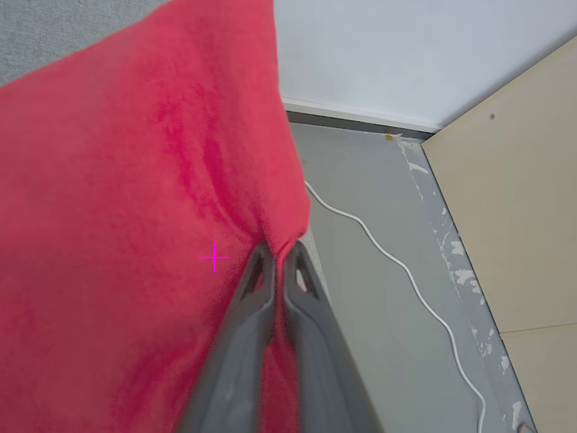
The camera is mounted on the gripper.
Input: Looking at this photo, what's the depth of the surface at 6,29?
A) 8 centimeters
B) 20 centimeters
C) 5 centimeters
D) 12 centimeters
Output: B
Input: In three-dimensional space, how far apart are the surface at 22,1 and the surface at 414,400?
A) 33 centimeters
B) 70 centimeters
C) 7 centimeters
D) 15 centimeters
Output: B
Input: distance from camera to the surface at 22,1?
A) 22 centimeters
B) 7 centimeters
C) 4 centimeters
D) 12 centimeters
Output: A
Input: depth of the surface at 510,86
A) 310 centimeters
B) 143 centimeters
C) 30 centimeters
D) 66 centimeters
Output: D
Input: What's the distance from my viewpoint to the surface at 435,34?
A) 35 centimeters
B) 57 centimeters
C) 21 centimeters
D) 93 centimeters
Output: B
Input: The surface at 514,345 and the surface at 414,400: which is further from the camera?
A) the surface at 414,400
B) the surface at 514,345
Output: B
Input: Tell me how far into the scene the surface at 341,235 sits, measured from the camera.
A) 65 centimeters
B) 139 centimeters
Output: A
